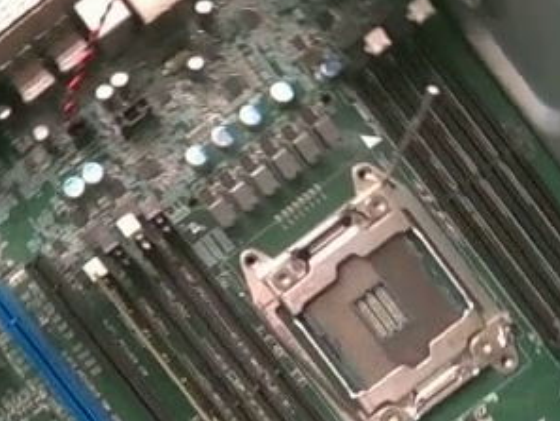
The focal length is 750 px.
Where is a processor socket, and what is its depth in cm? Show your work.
Position in the image: (376, 301)
Endpoints: (317, 228), (447, 395)
Size in the image = √((447 − 317)² + (395 − 228)²) = 212 px
Physical size ≈ 8.3 cm
Depth = focal length × physical size / size in the image = 750 × 8.3 / 212 = 29.4 cm
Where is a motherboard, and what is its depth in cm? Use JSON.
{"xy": [266, 259], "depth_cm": 29.4}
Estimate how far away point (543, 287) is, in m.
0.294
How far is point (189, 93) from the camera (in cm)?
29.5
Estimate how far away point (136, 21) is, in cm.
27.3
